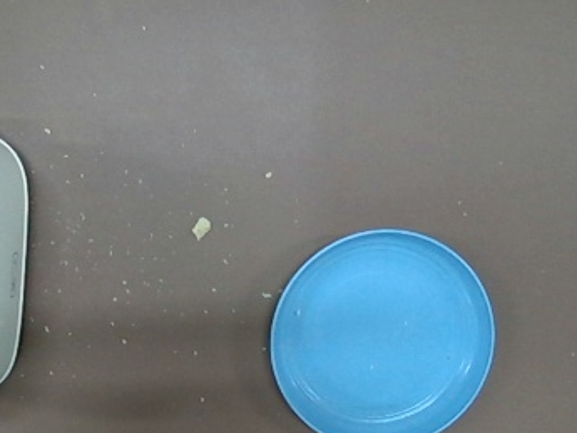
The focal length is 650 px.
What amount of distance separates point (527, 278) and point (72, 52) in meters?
0.451

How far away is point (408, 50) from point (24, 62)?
33.2 centimetres

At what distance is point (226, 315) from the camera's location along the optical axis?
577 mm

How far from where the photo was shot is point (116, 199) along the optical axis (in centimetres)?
55.9

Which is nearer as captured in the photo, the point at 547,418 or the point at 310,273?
the point at 310,273

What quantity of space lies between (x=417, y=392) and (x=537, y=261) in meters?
0.160

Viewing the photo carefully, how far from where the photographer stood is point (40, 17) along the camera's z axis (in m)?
0.542

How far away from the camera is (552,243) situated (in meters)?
0.611

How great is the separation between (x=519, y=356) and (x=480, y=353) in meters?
0.048

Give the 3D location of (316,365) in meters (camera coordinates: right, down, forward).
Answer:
(0.025, 0.135, 0.584)

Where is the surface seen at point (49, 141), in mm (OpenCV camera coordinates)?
(-208, -66, 549)

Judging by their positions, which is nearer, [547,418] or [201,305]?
[201,305]

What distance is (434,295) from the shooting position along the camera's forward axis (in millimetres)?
593

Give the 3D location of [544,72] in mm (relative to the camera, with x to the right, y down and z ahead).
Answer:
(221, -125, 601)

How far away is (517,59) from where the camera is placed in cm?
59.8

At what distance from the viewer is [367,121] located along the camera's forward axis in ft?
1.915

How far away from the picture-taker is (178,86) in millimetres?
561

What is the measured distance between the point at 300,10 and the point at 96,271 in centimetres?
28.8

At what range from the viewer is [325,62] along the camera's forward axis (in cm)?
57.6

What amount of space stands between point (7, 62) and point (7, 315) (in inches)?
8.51
